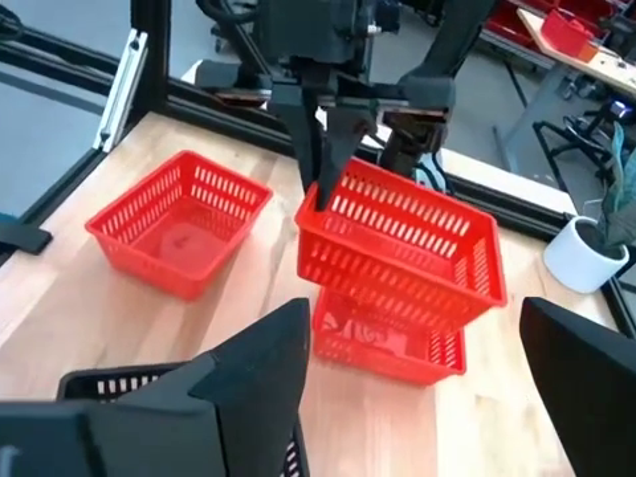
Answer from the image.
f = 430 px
After flipping this image so top swaps with bottom, is the black basket at 100,384 on the left or right?
A) right
B) left
B) left
Once the photo is flipped left to right, which side of the frame holds the black basket at 100,384, left or right?
A) left
B) right
B) right
